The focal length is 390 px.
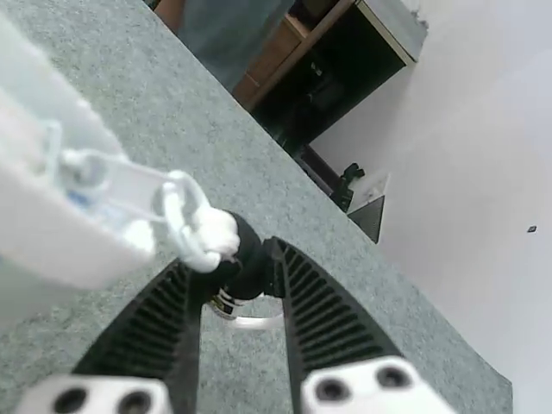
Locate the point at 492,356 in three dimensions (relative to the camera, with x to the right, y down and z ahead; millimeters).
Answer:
(353, 245, 623)

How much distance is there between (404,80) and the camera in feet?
4.666

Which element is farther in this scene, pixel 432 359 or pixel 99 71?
pixel 432 359

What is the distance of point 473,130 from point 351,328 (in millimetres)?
1184

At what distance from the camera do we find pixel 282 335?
0.347m

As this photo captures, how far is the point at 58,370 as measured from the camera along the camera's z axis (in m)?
0.228

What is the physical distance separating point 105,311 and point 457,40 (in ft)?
4.678

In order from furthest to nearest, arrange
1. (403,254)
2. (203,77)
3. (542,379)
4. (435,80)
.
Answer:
(435,80), (403,254), (542,379), (203,77)

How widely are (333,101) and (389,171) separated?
32.9 cm

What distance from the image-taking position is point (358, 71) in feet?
4.356

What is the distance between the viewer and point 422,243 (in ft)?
3.106

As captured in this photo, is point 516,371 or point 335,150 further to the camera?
point 335,150

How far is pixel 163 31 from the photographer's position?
434 mm

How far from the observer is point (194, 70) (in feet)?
1.440

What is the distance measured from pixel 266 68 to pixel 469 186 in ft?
1.938

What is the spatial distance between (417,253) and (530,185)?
10.84 inches

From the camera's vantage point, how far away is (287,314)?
9.7cm

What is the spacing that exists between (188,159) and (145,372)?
30.6 centimetres

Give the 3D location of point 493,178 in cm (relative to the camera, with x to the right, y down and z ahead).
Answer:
(51.9, -5.5, 91.5)

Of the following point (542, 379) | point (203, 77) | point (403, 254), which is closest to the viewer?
point (203, 77)

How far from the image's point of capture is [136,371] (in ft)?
0.255

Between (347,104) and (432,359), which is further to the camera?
(347,104)

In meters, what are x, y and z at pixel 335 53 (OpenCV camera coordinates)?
(0.215, -0.497, 1.302)
